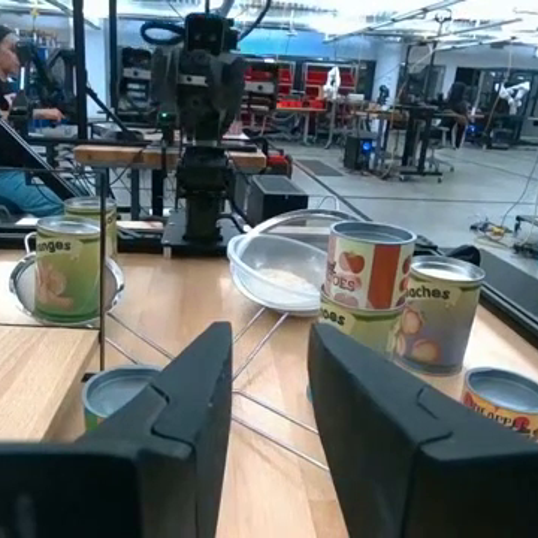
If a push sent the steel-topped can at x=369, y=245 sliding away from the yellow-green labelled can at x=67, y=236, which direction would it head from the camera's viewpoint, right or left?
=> right
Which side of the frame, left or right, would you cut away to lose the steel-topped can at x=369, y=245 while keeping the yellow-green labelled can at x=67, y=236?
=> right
